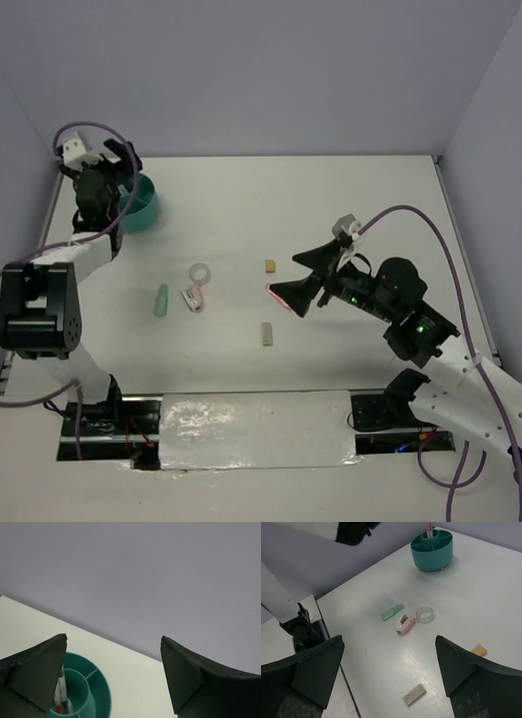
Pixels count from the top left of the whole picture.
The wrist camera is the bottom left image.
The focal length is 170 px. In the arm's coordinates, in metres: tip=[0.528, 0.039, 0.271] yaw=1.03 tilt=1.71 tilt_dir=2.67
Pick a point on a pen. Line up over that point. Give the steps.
Pen: pixel (62, 690)
Spot straight below the gripper: (68, 705)
Gap right in the image: about -0.015 m
Gap up in the image: about 0.011 m
Image right, in the arm's axes = (cos(yaw), sin(yaw)) = (cos(1.03), sin(1.03)) = (0.515, 0.857)
Image up, in the arm's axes = (-sin(yaw), cos(yaw)) = (-0.857, 0.515)
Move = gap right * image right + gap up * image up = -0.015 * (0.515, 0.857) + 0.011 * (-0.857, 0.515) = (-0.017, -0.007) m
Target = tip + move = (0.528, 0.039) + (-0.017, -0.007) = (0.511, 0.032) m
Distance to move = sqrt((-0.017)^2 + (-0.007)^2) = 0.018 m
Lined up to begin with (within 0.02 m)? 0.018 < 0.02, so yes
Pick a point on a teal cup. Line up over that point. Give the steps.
Teal cup: pixel (104, 701)
Spot straight below the gripper: (68, 705)
Gap right in the image: about 0.056 m
Gap up in the image: about 0.021 m
Image right, in the arm's axes = (cos(yaw), sin(yaw)) = (cos(1.03), sin(1.03)) = (0.515, 0.857)
Image up, in the arm's axes = (-sin(yaw), cos(yaw)) = (-0.857, 0.515)
Move = gap right * image right + gap up * image up = 0.056 * (0.515, 0.857) + 0.021 * (-0.857, 0.515) = (0.011, 0.059) m
Target = tip + move = (0.528, 0.039) + (0.011, 0.059) = (0.539, 0.098) m
Distance to move = sqrt(0.011^2 + 0.059^2) = 0.060 m
Lined up to begin with (within 0.02 m)? 0.060 >= 0.02, so no
